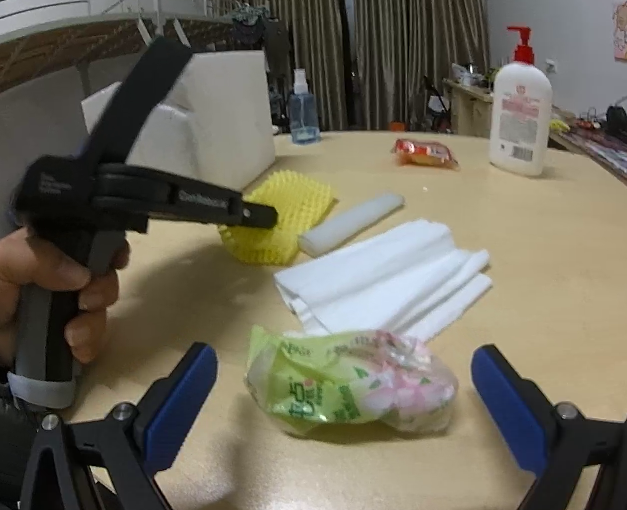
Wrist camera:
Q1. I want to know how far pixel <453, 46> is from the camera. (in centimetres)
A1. Approximately 253.4 centimetres

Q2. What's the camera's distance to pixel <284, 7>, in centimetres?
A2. Approximately 272.8 centimetres

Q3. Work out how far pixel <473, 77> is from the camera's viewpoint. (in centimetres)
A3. Approximately 197.8 centimetres

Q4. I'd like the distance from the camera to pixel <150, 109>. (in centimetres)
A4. Approximately 11.9 centimetres

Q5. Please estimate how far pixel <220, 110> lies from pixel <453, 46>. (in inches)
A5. Approximately 138.3 inches

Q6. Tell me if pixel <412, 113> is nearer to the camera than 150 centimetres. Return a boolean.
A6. False

